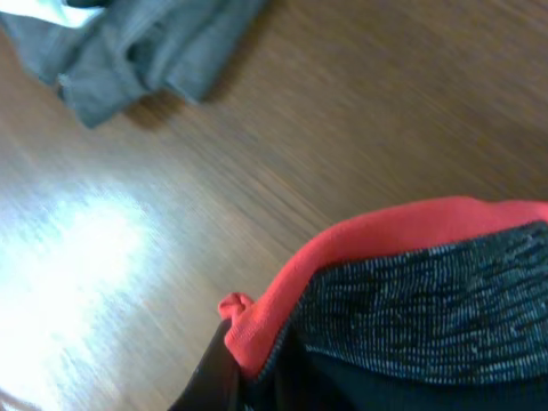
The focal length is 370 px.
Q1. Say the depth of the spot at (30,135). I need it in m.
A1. 0.305 m

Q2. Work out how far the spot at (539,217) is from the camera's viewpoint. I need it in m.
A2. 0.149 m

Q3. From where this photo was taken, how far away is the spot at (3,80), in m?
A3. 0.320 m

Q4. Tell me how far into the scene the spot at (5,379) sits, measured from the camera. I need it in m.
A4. 0.304 m

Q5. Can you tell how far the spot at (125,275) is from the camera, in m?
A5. 0.265 m

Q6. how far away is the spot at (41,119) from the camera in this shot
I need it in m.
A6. 0.301 m

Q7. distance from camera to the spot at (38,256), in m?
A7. 0.296 m

